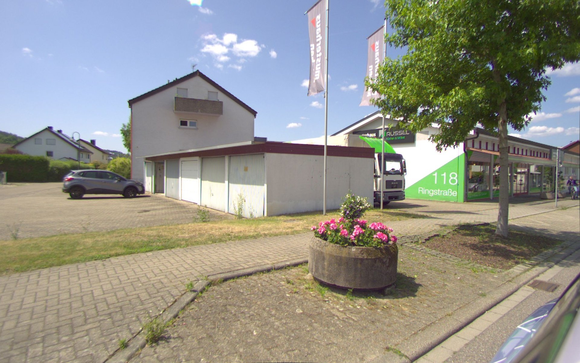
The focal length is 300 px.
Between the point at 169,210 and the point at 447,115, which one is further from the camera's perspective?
the point at 169,210

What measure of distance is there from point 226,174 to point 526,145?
26747 millimetres

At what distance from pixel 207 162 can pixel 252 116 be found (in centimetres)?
1774

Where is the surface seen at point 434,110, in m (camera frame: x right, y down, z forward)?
(2.82, -1.23, 5.70)

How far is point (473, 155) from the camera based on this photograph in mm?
18867

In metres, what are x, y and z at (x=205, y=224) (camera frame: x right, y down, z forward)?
(-1.99, 1.11, 7.44)

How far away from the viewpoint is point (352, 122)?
24.5 meters

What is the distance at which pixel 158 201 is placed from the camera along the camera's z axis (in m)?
15.3

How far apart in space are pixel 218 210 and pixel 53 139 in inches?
3068

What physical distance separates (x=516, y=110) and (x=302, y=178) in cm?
596

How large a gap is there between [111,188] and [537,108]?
1899 centimetres

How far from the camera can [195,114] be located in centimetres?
2802

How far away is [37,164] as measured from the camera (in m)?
34.1

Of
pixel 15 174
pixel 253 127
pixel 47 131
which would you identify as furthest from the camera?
pixel 47 131

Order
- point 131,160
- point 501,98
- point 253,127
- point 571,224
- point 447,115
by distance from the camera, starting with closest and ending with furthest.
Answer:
point 447,115 < point 501,98 < point 571,224 < point 131,160 < point 253,127

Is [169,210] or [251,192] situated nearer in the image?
[251,192]

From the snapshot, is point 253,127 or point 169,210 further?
point 253,127

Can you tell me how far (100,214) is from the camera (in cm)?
1070

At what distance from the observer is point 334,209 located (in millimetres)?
10747

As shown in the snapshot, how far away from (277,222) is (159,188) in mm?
15441

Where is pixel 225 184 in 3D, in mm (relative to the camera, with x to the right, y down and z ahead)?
(-2336, 224, 11633)

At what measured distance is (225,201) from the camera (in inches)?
458

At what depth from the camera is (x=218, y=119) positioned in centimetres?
2887
